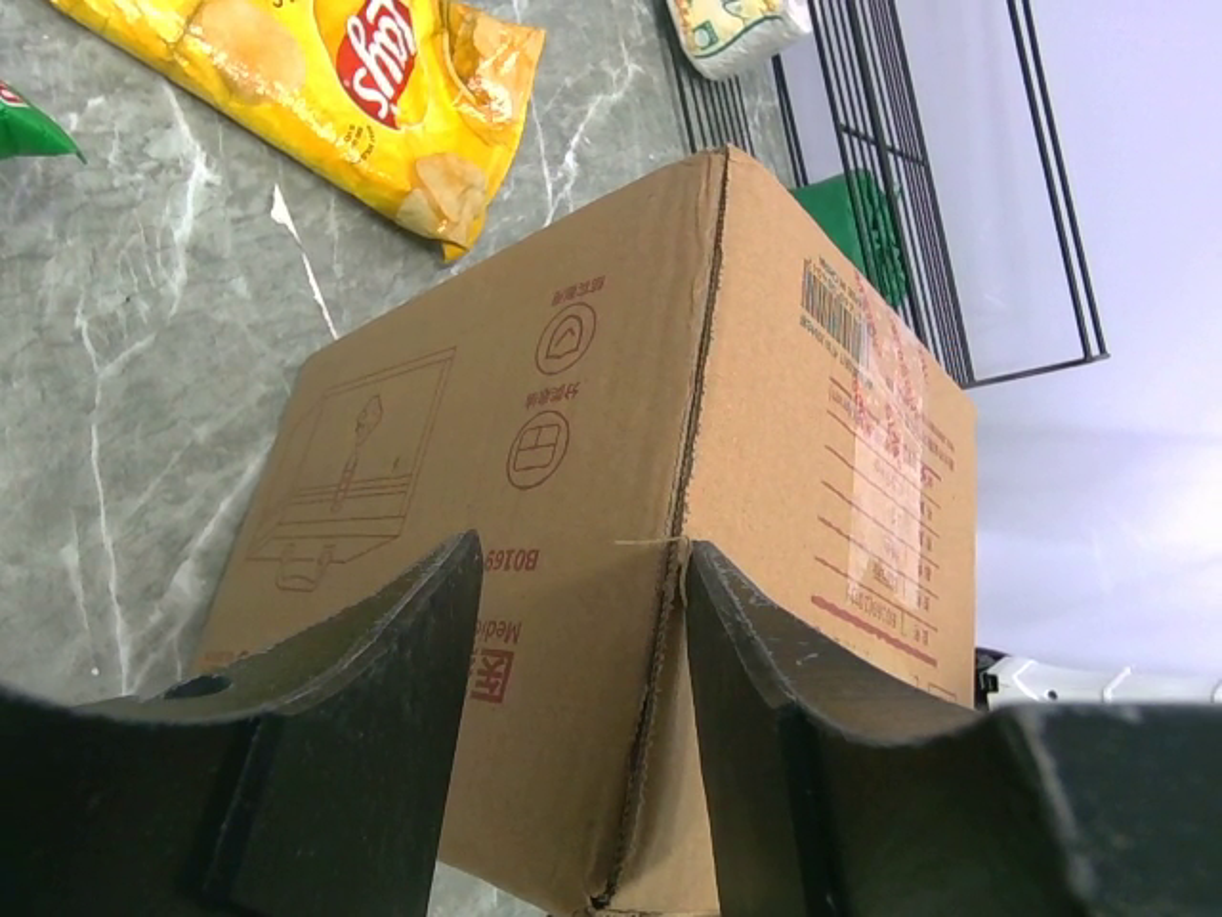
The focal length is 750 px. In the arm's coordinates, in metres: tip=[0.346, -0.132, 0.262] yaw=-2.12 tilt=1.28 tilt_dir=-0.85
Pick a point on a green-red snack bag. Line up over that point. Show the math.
Green-red snack bag: at (27, 132)
Spot straight below the gripper: (191, 609)
Gap right in the picture ~ -0.094 m
Gap up in the picture ~ 0.144 m
Picture right, in the arm's axes = (cos(yaw), sin(yaw)) = (cos(-2.12), sin(-2.12)) = (-0.522, -0.853)
Picture up, in the arm's axes = (-sin(yaw), cos(yaw)) = (0.853, -0.522)
Move = gap right * picture right + gap up * picture up = -0.094 * (-0.522, -0.853) + 0.144 * (0.853, -0.522) = (0.172, 0.005) m
Target = tip + move = (0.346, -0.132) + (0.172, 0.005) = (0.518, -0.127) m
Length of the move = sqrt(0.172**2 + 0.005**2) = 0.172 m
Lined up to begin with (within 0.02 m)? 0.172 >= 0.02, so no
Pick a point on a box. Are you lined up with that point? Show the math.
Box: at (673, 371)
Spot straight below the gripper: (191, 609)
Gap right in the picture ~ 0.019 m
Gap up in the picture ~ 0.042 m
Picture right, in the arm's axes = (cos(yaw), sin(yaw)) = (cos(-2.12), sin(-2.12)) = (-0.522, -0.853)
Picture up, in the arm's axes = (-sin(yaw), cos(yaw)) = (0.853, -0.522)
Move = gap right * picture right + gap up * picture up = 0.019 * (-0.522, -0.853) + 0.042 * (0.853, -0.522) = (0.026, -0.038) m
Target = tip + move = (0.346, -0.132) + (0.026, -0.038) = (0.372, -0.170) m
Length of the move = sqrt(0.026**2 + (-0.038)**2) = 0.046 m
Lined up (within 0.02 m)? 0.046 >= 0.02, so no
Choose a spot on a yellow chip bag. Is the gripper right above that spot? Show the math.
Yellow chip bag: at (396, 96)
Spot straight below the gripper: (191, 609)
Gap right in the picture ~ 0.049 m
Gap up in the picture ~ 0.278 m
Picture right, in the arm's axes = (cos(yaw), sin(yaw)) = (cos(-2.12), sin(-2.12)) = (-0.522, -0.853)
Picture up, in the arm's axes = (-sin(yaw), cos(yaw)) = (0.853, -0.522)
Move = gap right * picture right + gap up * picture up = 0.049 * (-0.522, -0.853) + 0.278 * (0.853, -0.522) = (0.212, -0.187) m
Target = tip + move = (0.346, -0.132) + (0.212, -0.187) = (0.558, -0.319) m
Length of the move = sqrt(0.212**2 + (-0.187)**2) = 0.283 m
Lined up (within 0.02 m)? 0.283 >= 0.02, so no
